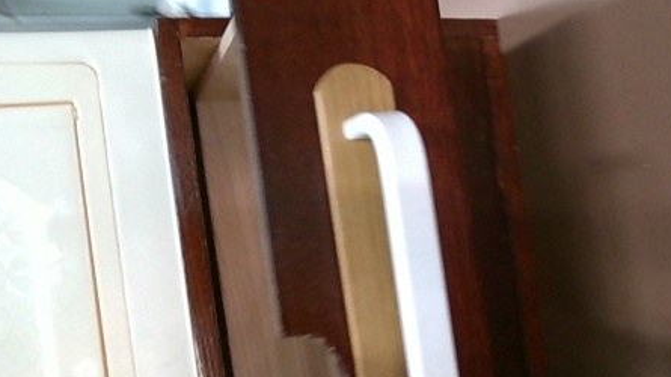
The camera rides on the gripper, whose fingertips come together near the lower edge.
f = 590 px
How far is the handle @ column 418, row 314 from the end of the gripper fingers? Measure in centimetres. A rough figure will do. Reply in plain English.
Distance from the fingertips to the handle @ column 418, row 314: 2 cm.
